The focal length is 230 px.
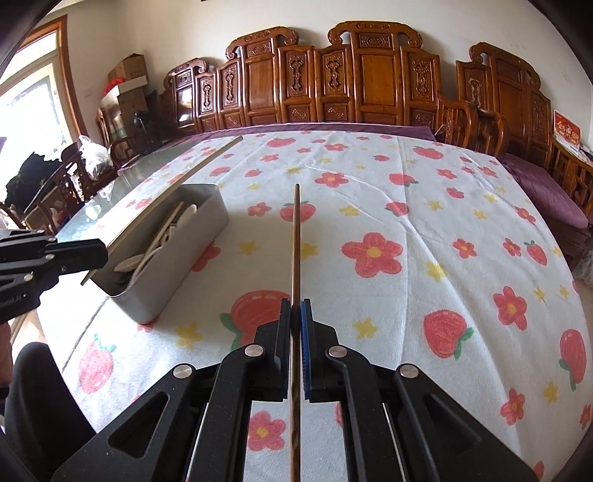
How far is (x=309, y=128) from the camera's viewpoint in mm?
1025

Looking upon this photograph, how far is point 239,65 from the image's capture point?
1.100 meters

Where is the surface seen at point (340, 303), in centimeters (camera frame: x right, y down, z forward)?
(4.2, 4.9, 20.5)

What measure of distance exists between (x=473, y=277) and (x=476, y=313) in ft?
0.153

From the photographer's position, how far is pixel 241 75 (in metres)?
1.140

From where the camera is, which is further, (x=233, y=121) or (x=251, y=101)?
(x=233, y=121)

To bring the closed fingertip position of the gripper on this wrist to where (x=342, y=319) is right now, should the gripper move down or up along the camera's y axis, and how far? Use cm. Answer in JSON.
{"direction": "down", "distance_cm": 2.4}

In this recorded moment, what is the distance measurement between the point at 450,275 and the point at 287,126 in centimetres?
119.2

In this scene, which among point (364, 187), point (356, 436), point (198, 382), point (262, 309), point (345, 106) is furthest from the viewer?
point (345, 106)

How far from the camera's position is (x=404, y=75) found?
2.714 ft

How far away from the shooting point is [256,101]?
1212 millimetres

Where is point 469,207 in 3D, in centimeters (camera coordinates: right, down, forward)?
(27.6, -6.8, 28.1)

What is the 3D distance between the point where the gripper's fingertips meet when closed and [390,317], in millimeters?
104

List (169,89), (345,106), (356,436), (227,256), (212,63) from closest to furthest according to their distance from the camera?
(356,436), (227,256), (345,106), (212,63), (169,89)

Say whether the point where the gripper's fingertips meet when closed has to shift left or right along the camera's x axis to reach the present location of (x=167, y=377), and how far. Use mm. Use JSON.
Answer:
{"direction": "left", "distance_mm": 44}

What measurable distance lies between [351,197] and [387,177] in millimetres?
99

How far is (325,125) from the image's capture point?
41.11 inches

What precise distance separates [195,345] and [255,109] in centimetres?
145.5

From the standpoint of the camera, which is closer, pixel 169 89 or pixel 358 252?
pixel 358 252

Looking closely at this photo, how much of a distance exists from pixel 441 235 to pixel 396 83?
1112 millimetres

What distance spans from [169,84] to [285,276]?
2.054m

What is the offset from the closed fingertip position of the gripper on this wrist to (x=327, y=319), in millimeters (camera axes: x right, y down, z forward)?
(27, 25, 65)

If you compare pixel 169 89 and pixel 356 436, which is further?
pixel 169 89

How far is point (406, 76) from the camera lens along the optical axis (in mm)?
825

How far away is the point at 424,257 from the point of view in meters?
0.229

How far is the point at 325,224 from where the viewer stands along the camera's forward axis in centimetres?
29.1

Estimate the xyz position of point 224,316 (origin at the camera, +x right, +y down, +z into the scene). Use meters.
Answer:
(-0.069, 0.065, 0.209)
